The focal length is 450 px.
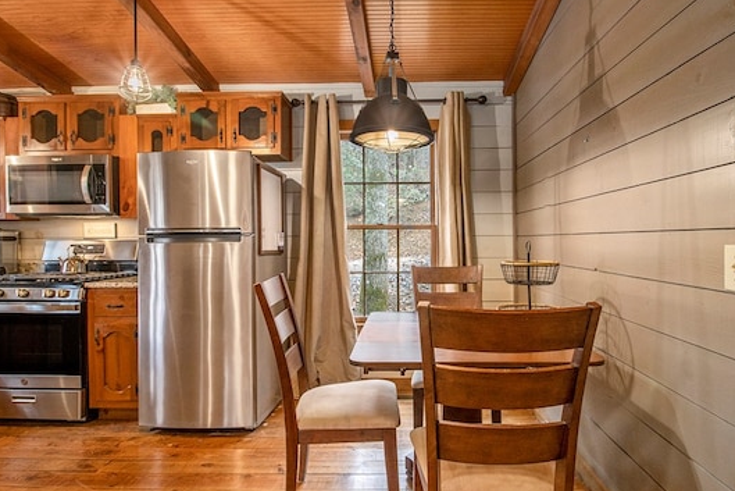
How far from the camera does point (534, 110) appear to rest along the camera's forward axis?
9.88 ft

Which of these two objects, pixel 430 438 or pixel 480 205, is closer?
pixel 430 438

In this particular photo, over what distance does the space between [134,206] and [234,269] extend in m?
1.25

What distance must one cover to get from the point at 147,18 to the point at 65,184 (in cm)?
145

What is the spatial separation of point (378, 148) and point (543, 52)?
1.36 metres

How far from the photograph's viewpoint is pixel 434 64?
341 cm

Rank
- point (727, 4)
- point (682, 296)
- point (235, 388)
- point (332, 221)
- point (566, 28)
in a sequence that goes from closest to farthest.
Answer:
point (727, 4) → point (682, 296) → point (566, 28) → point (235, 388) → point (332, 221)

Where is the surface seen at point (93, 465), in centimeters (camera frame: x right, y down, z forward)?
(-148, 119, 258)

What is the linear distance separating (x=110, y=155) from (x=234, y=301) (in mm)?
1631

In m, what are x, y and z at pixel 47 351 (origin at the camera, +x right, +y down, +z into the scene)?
(-2.09, 0.69, 3.13)

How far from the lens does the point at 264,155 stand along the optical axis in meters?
3.49

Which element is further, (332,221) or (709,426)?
(332,221)

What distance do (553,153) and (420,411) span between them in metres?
1.65

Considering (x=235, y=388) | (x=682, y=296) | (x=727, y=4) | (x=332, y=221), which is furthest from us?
(x=332, y=221)

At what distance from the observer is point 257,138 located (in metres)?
3.48

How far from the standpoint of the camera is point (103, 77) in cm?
373

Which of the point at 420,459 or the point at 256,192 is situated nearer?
the point at 420,459

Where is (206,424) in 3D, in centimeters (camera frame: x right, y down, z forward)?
(-99, 111, 290)

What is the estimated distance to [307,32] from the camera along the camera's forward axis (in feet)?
9.92

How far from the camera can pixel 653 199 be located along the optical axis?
1.54 metres

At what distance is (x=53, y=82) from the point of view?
12.2 ft

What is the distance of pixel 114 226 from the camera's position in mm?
3746

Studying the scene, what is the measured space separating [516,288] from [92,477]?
2.88 meters
